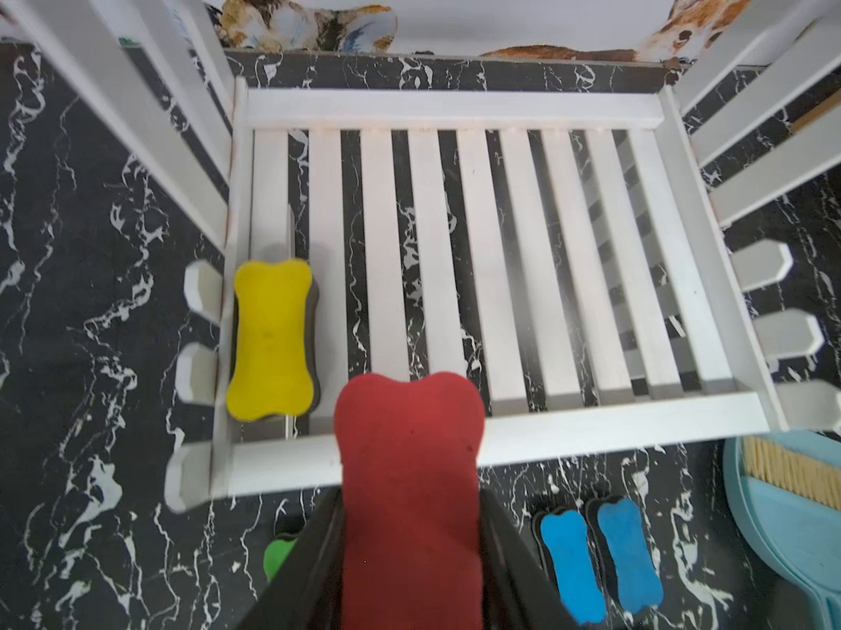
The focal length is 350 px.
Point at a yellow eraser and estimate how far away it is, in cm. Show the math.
Position in the image: (273, 340)
Opposite edges: (271, 263), (273, 416)
Size in the image = √((273 - 271)² + (416 - 263)²) = 153 px
True size ≈ 6.8 cm
Distance = focal length · true size / size in the image = 350 · 6.8 / 153 = 15.6 cm
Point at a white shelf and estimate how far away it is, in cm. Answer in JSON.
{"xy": [521, 436], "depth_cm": 17.1}
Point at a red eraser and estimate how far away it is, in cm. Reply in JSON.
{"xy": [409, 469], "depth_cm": 9.1}
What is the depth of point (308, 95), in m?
0.215
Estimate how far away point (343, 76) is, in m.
0.395
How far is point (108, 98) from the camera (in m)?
0.101
